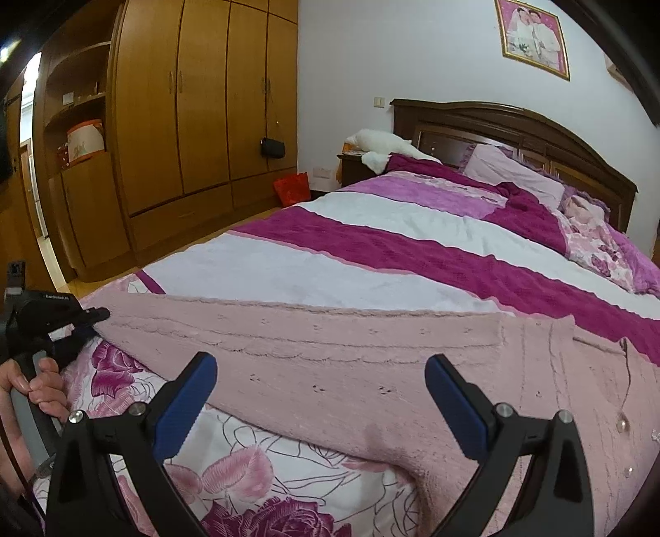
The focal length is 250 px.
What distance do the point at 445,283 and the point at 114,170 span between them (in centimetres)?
159.5

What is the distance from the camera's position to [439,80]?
1.22m

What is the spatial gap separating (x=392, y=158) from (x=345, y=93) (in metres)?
0.86

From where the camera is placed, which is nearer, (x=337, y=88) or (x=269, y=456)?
(x=269, y=456)

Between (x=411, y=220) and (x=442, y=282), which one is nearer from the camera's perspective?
(x=442, y=282)

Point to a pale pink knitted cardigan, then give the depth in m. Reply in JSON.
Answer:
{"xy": [330, 355], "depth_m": 0.208}

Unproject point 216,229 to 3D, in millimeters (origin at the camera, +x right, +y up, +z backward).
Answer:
(-749, 389, -1729)

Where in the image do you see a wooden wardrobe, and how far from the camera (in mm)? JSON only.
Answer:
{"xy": [186, 116], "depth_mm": 1163}

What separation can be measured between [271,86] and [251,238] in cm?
190.8

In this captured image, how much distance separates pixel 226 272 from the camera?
1.095 ft

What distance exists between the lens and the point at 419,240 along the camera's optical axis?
1.484ft

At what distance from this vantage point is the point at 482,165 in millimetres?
1202

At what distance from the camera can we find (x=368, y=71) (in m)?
1.45

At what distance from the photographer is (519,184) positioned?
1.06m

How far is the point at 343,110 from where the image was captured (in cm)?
174.5

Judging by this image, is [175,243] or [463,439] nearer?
[463,439]

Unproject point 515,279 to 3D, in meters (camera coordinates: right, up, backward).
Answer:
(0.327, 0.003, -0.324)

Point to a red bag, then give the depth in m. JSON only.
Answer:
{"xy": [293, 188], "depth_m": 2.123}

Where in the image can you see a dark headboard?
(516, 136)

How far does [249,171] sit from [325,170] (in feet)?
2.29

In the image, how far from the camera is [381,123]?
1.64 m
